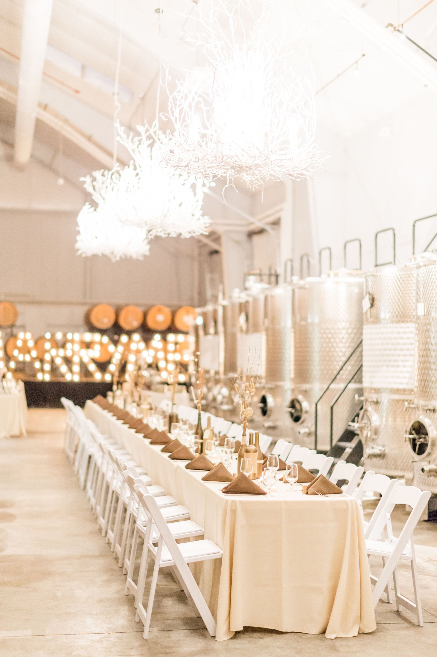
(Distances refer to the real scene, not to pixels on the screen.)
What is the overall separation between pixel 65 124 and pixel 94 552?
1219 centimetres

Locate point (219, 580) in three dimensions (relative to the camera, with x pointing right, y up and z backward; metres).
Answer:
(0.01, -1.36, -3.64)

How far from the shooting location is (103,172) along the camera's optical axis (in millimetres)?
16844

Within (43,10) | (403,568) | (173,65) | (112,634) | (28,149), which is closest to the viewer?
(112,634)

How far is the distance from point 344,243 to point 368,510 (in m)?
5.54

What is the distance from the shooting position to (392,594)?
4309 mm

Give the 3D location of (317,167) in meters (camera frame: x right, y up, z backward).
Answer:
(0.71, 1.15, -4.82)

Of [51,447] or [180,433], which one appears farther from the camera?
[51,447]

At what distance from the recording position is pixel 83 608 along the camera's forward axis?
4.01 meters

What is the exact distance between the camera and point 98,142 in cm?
1523

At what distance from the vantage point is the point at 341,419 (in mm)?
8703

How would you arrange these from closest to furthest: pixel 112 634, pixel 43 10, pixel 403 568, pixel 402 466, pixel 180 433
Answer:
pixel 112 634, pixel 403 568, pixel 180 433, pixel 402 466, pixel 43 10

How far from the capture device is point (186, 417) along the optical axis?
323 inches

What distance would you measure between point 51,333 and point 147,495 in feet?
50.1

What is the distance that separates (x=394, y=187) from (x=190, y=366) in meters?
7.39

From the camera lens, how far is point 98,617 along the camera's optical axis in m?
3.87

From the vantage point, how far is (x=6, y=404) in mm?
12266

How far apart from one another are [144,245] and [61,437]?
504 centimetres

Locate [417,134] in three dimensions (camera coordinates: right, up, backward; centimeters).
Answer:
(272, 265, -920)

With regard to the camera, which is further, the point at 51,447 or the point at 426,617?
the point at 51,447

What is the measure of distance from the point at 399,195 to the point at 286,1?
9.98ft

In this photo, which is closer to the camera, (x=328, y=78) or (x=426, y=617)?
(x=426, y=617)

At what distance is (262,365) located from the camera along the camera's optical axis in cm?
1073
